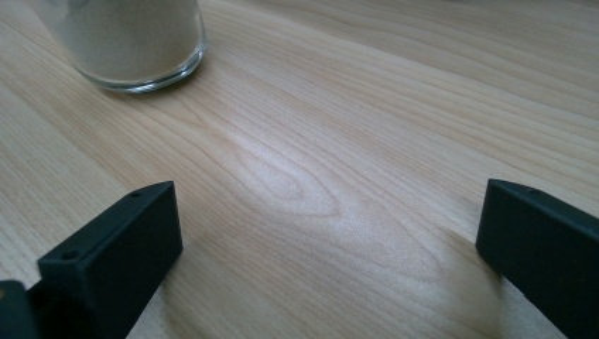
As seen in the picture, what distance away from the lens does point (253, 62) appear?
7.68 inches

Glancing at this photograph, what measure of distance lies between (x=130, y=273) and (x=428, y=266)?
99 mm

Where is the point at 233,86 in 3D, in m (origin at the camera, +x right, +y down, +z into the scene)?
(-0.038, -0.048, 0.180)

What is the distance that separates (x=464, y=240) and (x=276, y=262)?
0.245 ft

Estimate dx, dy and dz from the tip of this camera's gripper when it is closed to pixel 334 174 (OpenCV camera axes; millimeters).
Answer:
(7, -4, 29)

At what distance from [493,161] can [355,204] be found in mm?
73

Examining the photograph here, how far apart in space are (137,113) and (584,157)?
22.8cm

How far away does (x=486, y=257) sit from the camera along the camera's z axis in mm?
104

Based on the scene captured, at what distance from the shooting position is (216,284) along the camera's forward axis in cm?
11.1

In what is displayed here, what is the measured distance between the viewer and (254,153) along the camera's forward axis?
0.149m

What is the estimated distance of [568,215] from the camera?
66 mm

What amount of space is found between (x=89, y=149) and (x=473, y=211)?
0.181 metres

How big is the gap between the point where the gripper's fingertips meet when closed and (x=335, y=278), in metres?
0.034

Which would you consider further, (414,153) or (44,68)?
(44,68)

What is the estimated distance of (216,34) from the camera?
0.706 feet

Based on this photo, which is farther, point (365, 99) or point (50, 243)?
point (365, 99)

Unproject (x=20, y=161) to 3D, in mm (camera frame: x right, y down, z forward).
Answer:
(-133, -4, 146)

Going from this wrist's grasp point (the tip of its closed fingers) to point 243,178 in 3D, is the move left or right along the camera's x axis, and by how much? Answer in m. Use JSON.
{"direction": "left", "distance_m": 0.034}

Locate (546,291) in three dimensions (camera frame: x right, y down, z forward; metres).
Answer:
(0.057, 0.028, 0.070)

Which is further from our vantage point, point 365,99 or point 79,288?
point 365,99

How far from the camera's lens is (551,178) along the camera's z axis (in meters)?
0.140

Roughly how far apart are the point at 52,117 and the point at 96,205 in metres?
0.071

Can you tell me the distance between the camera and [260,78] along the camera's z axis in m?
0.185

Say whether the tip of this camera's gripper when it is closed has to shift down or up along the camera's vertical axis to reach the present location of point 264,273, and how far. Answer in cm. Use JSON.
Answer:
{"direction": "down", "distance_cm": 3.2}

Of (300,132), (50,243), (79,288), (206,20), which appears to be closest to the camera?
(79,288)

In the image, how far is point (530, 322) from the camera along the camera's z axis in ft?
0.328

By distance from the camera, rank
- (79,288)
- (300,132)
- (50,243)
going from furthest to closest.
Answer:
(300,132) > (50,243) > (79,288)
